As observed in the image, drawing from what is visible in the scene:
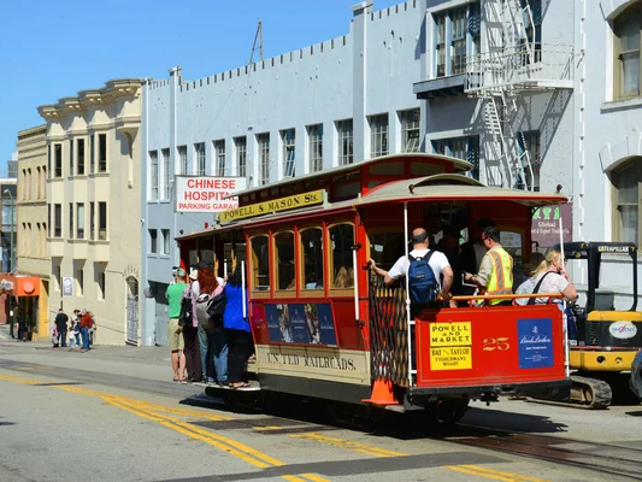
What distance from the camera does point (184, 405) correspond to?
58.8ft

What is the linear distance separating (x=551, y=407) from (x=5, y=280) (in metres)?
53.0

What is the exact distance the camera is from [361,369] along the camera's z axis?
43.3 feet

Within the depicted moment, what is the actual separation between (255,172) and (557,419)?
2554 centimetres

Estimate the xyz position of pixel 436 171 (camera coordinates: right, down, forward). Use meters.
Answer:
(1.44, -0.86, 14.26)

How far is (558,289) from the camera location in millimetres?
12826

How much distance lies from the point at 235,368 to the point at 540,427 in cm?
448

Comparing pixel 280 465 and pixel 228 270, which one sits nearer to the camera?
pixel 280 465

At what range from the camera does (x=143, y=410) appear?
16853 mm

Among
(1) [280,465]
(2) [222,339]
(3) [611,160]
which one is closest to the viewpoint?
(1) [280,465]

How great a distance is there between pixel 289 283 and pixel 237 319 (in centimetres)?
165

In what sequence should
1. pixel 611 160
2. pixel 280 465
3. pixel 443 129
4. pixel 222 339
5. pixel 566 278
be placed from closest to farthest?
pixel 280 465 < pixel 566 278 < pixel 222 339 < pixel 611 160 < pixel 443 129

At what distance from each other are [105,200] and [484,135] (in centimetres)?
2907

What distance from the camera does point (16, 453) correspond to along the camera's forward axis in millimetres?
12442

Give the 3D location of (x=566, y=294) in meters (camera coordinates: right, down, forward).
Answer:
(2.74, 0.60, 12.73)

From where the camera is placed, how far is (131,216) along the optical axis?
165 ft

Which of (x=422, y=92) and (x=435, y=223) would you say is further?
(x=422, y=92)

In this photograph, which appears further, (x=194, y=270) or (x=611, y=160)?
(x=611, y=160)

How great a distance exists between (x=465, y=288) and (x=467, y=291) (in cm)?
5

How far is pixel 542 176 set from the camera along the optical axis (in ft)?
84.4

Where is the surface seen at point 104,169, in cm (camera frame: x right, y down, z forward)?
(-1012, -334, 5341)

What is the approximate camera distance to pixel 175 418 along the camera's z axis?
1551 cm

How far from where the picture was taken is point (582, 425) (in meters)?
14.4
